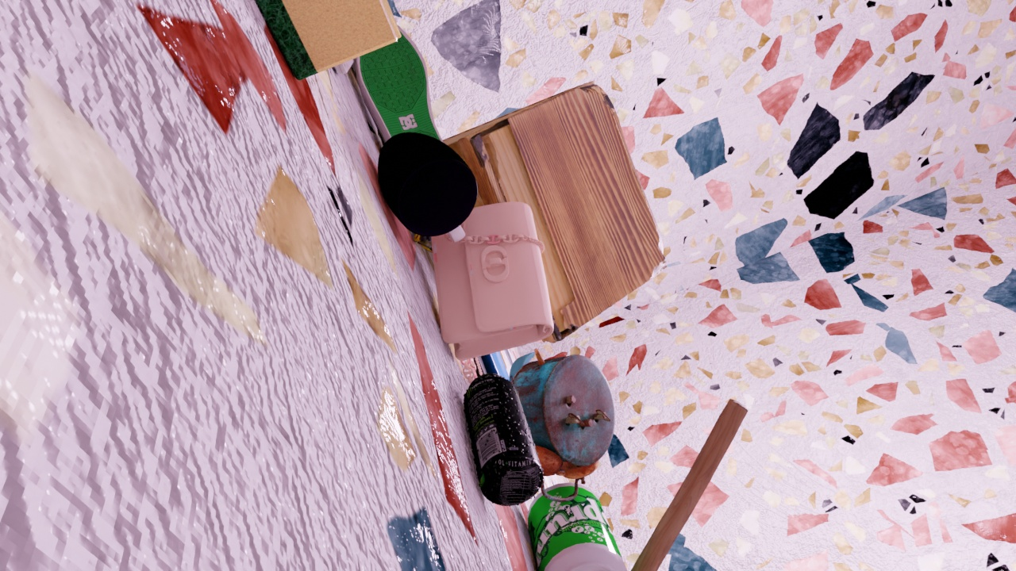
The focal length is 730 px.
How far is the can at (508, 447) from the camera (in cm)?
63.9
